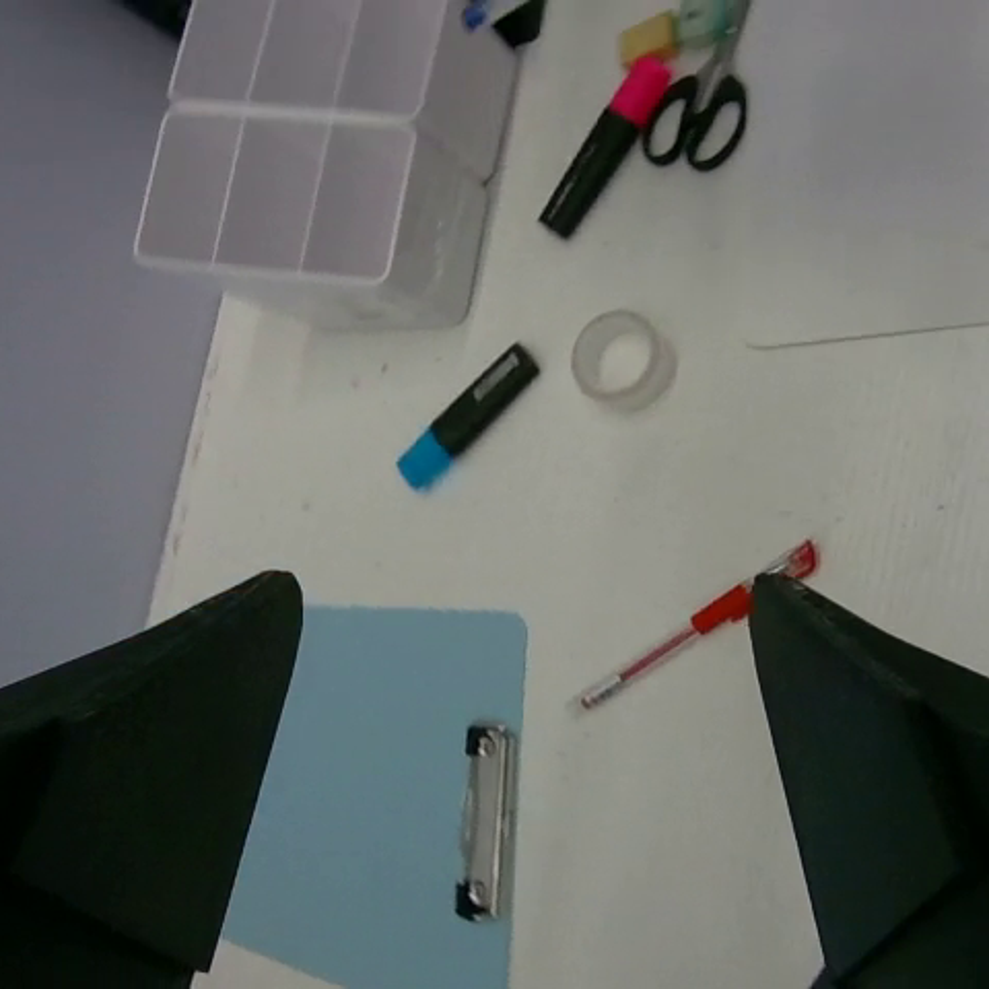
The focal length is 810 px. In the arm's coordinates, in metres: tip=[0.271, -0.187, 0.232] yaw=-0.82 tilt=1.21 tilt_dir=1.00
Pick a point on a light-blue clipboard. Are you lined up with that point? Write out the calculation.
Light-blue clipboard: at (384, 794)
Going straight down, the gripper lands at: (849, 659)
Gap right in the picture ≈ -0.268 m
Gap up in the picture ≈ -0.066 m
Picture right, in the arm's axes = (cos(yaw), sin(yaw)) = (cos(-0.82), sin(-0.82)) = (0.682, -0.731)
Picture up, in the arm's axes = (-sin(yaw), cos(yaw)) = (0.731, 0.682)
Move = gap right × picture right + gap up × picture up = -0.268 × (0.682, -0.731) + (-0.066) × (0.731, 0.682) = (-0.231, 0.151) m
Target = tip + move = (0.271, -0.187) + (-0.231, 0.151) = (0.040, -0.036) m
Distance to move = √((-0.231)² + 0.151²) = 0.276 m
Lined up (within 0.02 m)? 0.276 ≥ 0.02, so no
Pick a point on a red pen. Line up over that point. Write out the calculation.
Red pen: at (693, 629)
Going straight down, the gripper lands at: (849, 659)
Gap right in the picture ≈ -0.068 m
Gap up in the picture ≈ 0.017 m
Picture right, in the arm's axes = (cos(yaw), sin(yaw)) = (cos(-0.82), sin(-0.82)) = (0.682, -0.731)
Picture up, in the arm's axes = (-sin(yaw), cos(yaw)) = (0.731, 0.682)
Move = gap right × picture right + gap up × picture up = -0.068 × (0.682, -0.731) + 0.017 × (0.731, 0.682) = (-0.034, 0.061) m
Target = tip + move = (0.271, -0.187) + (-0.034, 0.061) = (0.237, -0.126) m
Distance to move = √((-0.034)² + 0.061²) = 0.070 m
Already lined up (within 0.02 m)? 0.070 ≥ 0.02, so no
